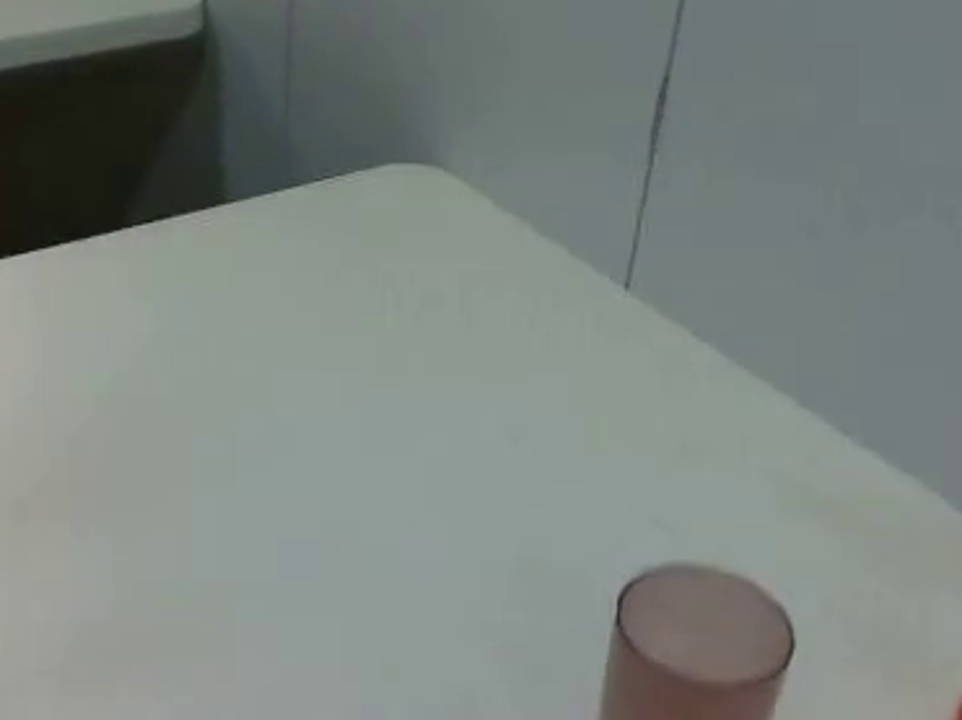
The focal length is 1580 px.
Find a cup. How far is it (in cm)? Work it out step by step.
Pixel: (696, 695)
Edge pixels: (604, 688), (770, 716)
Apparent size = √((770 − 604)² + (716 − 688)²) = 168 px
Physical size ≈ 6.4 cm
Distance = focal length × physical size ÷ apparent size = 1580 × 6.4 ÷ 168 = 60.2 cm
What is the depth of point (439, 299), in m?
0.996
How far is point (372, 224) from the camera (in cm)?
107.3
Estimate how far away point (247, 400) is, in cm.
88.3
